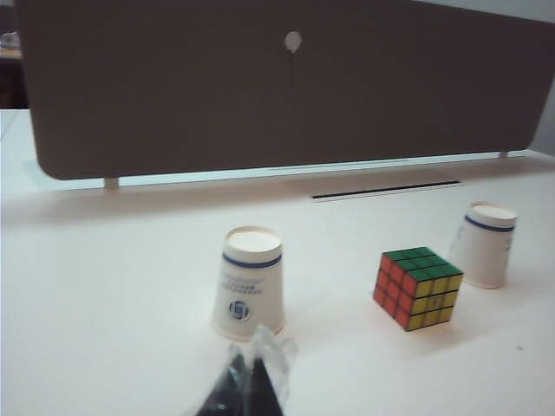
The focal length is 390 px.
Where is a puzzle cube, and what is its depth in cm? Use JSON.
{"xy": [417, 282], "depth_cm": 36.2}
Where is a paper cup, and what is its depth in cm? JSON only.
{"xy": [480, 247], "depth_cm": 45.6}
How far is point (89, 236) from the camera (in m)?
0.507
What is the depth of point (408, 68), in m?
0.815
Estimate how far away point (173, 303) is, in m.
0.394
